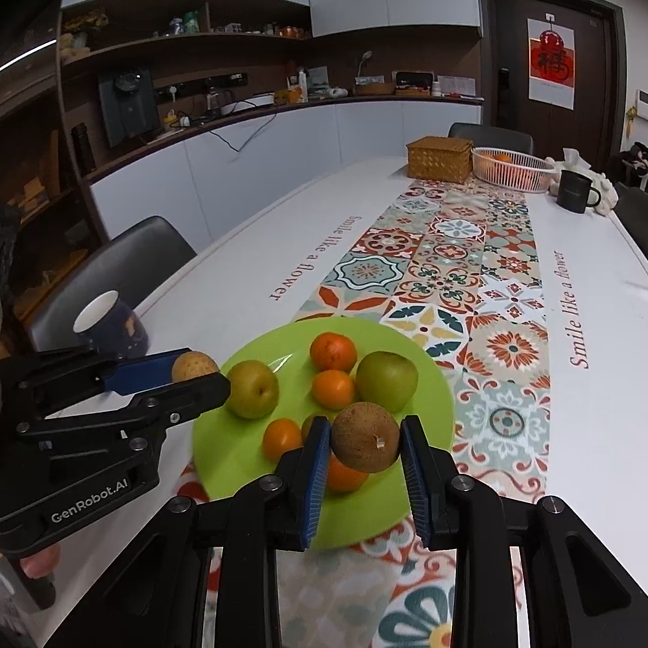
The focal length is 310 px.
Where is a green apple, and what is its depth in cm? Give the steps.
Position in the image: (387, 380)
Edges: (357, 367), (414, 392)
Size in the image = √((414 − 357)² + (392 − 367)²) = 62 px
Real size ≈ 4.8 cm
Distance from the camera = focal length × real size ÷ size in the image = 310 × 4.8 ÷ 62 = 24.0 cm
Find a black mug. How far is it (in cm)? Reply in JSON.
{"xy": [576, 185], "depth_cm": 55.0}
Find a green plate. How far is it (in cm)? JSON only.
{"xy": [228, 459], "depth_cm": 21.8}
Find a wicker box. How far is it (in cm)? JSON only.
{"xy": [434, 158], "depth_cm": 68.1}
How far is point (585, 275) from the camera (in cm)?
39.2
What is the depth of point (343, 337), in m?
0.266
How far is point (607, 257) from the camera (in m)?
0.437
